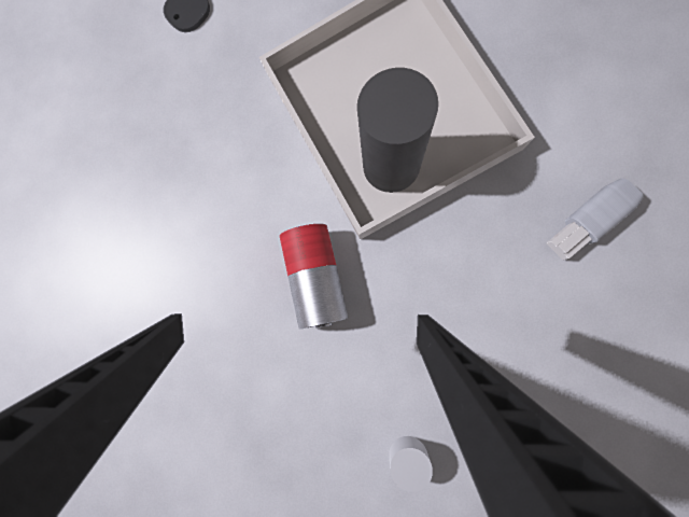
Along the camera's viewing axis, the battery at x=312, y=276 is 20 centimeters out.
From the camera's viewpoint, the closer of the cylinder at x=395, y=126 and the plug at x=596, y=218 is the cylinder.
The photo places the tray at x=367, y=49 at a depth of 23 centimeters.
